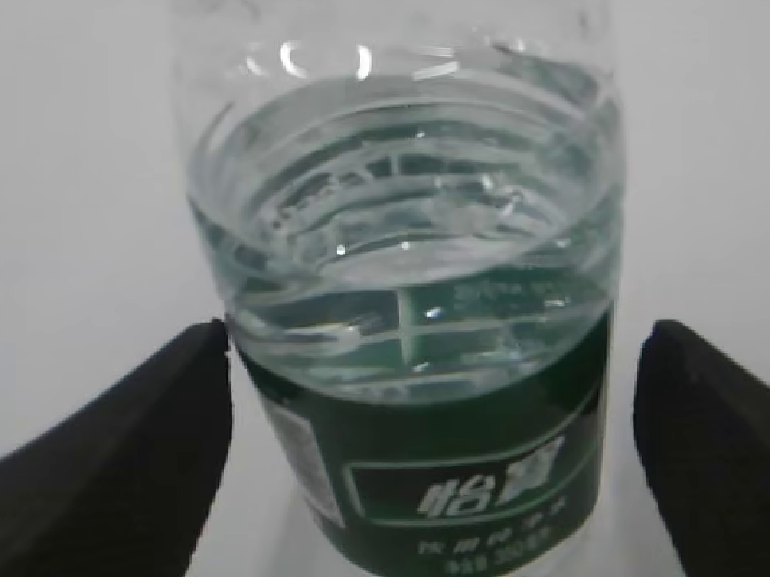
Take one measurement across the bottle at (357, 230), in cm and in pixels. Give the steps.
Actual size ≈ 14.5 cm
Opposite edges: (199, 230), (620, 230)
Size in the image = 620 − 199 = 421 px
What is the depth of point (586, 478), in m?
0.126
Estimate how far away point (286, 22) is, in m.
0.375
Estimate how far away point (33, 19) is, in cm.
40.8
